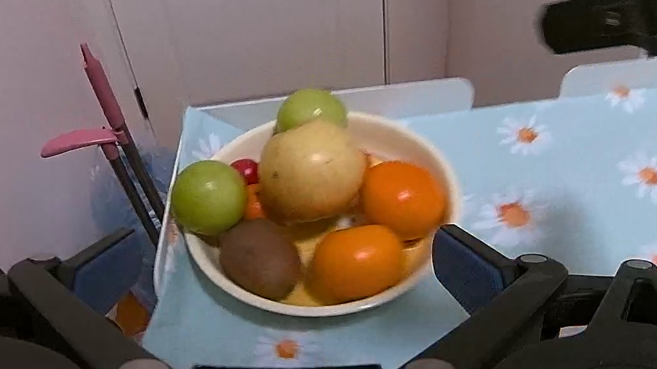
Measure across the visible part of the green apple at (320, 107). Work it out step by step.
Actual size ~ 5.3 cm
Endpoints: (278, 111), (344, 106)
Apparent size = sqrt((344 - 278)**2 + (111 - 106)**2) = 66 px
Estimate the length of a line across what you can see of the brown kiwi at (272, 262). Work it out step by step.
Actual size ~ 5.8 cm
Endpoints: (222, 237), (300, 276)
Apparent size = sqrt((300 - 222)**2 + (276 - 237)**2) = 87 px
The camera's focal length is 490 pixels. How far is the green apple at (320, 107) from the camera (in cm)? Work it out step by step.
Distance = focal length * actual size / apparent size = 490 * 5.3 / 66 = 39.3 cm
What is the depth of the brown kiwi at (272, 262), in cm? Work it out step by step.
Distance = focal length * actual size / apparent size = 490 * 5.8 / 87 = 32.7 cm
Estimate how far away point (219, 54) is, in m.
1.395
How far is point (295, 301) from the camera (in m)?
0.307
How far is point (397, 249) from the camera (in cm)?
29.0
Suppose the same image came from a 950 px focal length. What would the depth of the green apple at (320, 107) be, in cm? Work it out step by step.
Distance = focal length * actual size / apparent size = 950 * 5.3 / 66 = 76.3 cm
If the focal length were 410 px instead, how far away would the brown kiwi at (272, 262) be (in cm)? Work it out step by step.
Distance = focal length * actual size / apparent size = 410 * 5.8 / 87 = 27.3 cm
